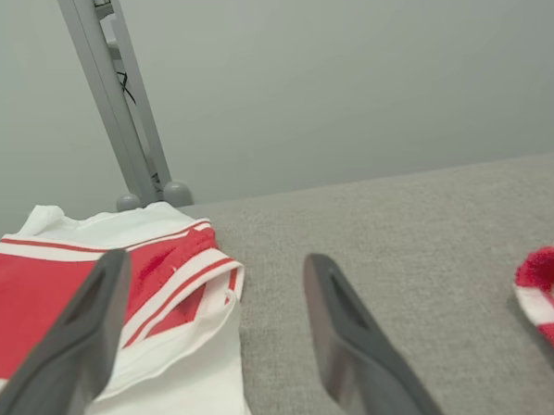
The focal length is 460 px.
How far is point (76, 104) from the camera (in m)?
0.605
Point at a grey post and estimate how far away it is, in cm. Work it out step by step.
Pixel: (104, 60)
Edges: (82, 67), (132, 50)
Span in pixels = √((132 − 82)² + (67 − 50)²) = 53 px
Physical span ≈ 6.7 cm
Depth = focal length × physical span / span in pixels = 460 × 6.7 / 53 = 58.2 cm
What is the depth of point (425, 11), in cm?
52.4
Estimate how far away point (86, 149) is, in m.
0.638
